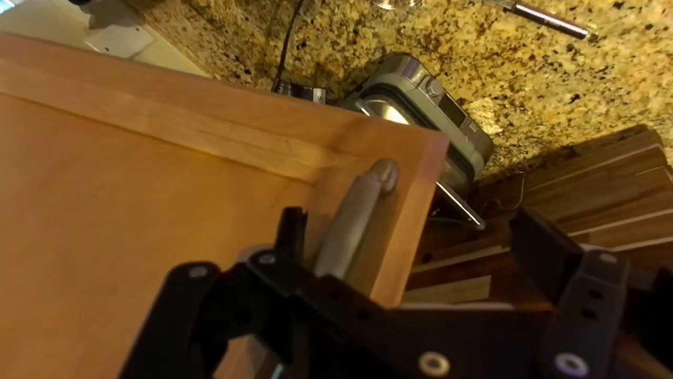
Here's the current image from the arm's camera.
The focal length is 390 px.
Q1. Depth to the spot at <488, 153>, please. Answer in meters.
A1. 0.782 m

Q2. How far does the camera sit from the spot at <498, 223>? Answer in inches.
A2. 30.7 in

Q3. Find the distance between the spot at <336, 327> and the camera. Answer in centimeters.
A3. 8.2 cm

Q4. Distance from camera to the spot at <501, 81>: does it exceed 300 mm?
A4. yes

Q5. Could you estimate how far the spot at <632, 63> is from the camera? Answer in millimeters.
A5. 608 mm

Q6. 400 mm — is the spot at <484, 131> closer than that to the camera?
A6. no

